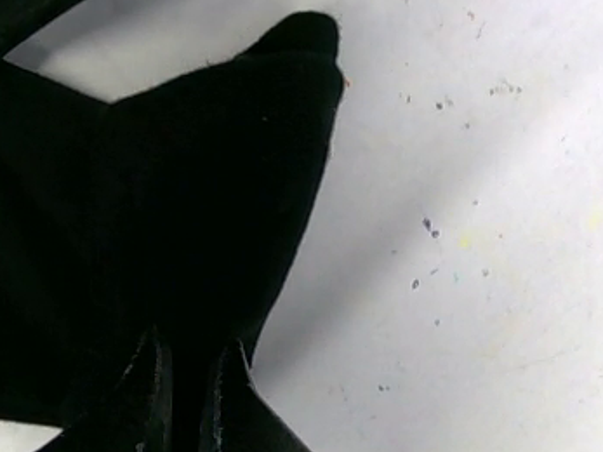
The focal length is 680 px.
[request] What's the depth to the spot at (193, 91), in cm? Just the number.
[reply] 15.8
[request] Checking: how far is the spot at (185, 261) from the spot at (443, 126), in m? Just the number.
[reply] 0.085
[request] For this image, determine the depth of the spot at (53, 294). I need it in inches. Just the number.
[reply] 6.2
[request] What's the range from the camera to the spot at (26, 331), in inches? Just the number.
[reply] 6.2
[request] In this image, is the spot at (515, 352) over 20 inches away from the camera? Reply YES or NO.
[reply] NO.
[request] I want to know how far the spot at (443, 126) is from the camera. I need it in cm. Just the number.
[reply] 19.4
